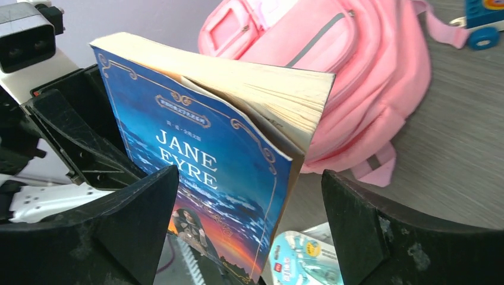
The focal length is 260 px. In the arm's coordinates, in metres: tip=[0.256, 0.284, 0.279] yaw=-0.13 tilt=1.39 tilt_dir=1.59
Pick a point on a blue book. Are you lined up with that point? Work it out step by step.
Blue book: pixel (208, 119)
Going straight down, the gripper lands at: (248, 172)
Gap right in the image: about 0.000 m
Gap up in the image: about 0.021 m
Image right, in the arm's axes = (cos(yaw), sin(yaw)) = (cos(-0.13), sin(-0.13)) = (0.992, -0.130)
Image up, in the arm's axes = (-sin(yaw), cos(yaw)) = (0.130, 0.992)
Move = gap right * image right + gap up * image up = 0.000 * (0.992, -0.130) + 0.021 * (0.130, 0.992) = (0.003, 0.021) m
Goal = tip + move = (0.256, 0.284) + (0.003, 0.021) = (0.259, 0.305) m
Distance to move = sqrt(0.003^2 + 0.021^2) = 0.021 m
Lined up (within 0.02 m)? 0.021 >= 0.02, so no
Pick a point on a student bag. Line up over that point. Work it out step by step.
Student bag: pixel (356, 38)
Going straight down, the gripper lands at: (248, 172)
Gap right in the image: about 0.045 m
Gap up in the image: about 0.209 m
Image right, in the arm's axes = (cos(yaw), sin(yaw)) = (cos(-0.13), sin(-0.13)) = (0.992, -0.130)
Image up, in the arm's axes = (-sin(yaw), cos(yaw)) = (0.130, 0.992)
Move = gap right * image right + gap up * image up = 0.045 * (0.992, -0.130) + 0.209 * (0.130, 0.992) = (0.072, 0.201) m
Goal = tip + move = (0.256, 0.284) + (0.072, 0.201) = (0.328, 0.485) m
Distance to move = sqrt(0.072^2 + 0.201^2) = 0.214 m
Lined up to begin with (within 0.02 m)? 0.214 >= 0.02, so no
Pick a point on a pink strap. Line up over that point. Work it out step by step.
Pink strap: pixel (377, 177)
Going straight down, the gripper lands at: (248, 172)
Gap right in the image: about 0.012 m
Gap up in the image: about 0.060 m
Image right, in the arm's axes = (cos(yaw), sin(yaw)) = (cos(-0.13), sin(-0.13)) = (0.992, -0.130)
Image up, in the arm's axes = (-sin(yaw), cos(yaw)) = (0.130, 0.992)
Move = gap right * image right + gap up * image up = 0.012 * (0.992, -0.130) + 0.060 * (0.130, 0.992) = (0.020, 0.058) m
Goal = tip + move = (0.256, 0.284) + (0.020, 0.058) = (0.276, 0.342) m
Distance to move = sqrt(0.020^2 + 0.058^2) = 0.061 m
Lined up to begin with (within 0.02 m)? 0.061 >= 0.02, so no
